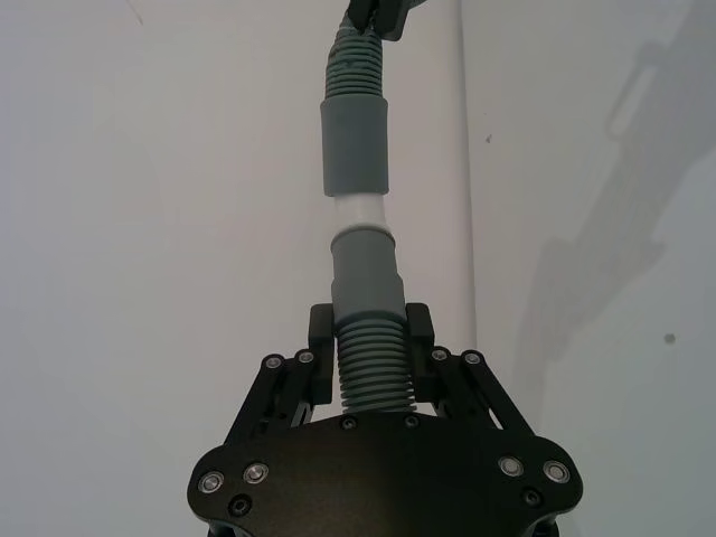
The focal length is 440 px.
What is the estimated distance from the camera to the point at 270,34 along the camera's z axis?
0.451 m

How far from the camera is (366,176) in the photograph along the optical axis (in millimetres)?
163

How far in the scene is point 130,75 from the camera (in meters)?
0.429

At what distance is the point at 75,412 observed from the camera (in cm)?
34.6

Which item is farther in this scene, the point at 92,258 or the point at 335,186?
the point at 92,258

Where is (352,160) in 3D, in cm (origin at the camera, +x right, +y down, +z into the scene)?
(-0.1, -4.1, 16.3)

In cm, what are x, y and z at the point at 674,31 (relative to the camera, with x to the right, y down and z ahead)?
(20.0, -15.0, 27.4)

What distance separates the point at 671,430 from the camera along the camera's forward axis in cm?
20.9

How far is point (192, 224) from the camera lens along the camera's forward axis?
39.8cm

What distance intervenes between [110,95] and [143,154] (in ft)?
0.234

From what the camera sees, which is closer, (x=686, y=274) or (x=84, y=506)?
(x=686, y=274)

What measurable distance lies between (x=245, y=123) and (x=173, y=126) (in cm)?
6.8

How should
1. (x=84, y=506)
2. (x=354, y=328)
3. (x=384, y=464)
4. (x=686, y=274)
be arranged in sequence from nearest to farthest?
(x=384, y=464) < (x=354, y=328) < (x=686, y=274) < (x=84, y=506)

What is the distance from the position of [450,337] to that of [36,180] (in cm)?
39.8

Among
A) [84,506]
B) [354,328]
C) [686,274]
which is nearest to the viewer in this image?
[354,328]

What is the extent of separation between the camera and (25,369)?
0.351m

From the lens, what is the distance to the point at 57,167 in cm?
40.3

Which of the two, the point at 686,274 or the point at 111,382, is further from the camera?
the point at 111,382

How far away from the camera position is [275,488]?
0.092 m

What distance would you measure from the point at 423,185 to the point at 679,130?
0.700 ft

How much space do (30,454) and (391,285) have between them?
353 mm

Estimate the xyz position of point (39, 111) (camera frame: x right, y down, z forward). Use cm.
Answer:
(-29.9, -15.0, 41.1)

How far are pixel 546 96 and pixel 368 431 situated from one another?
358 mm
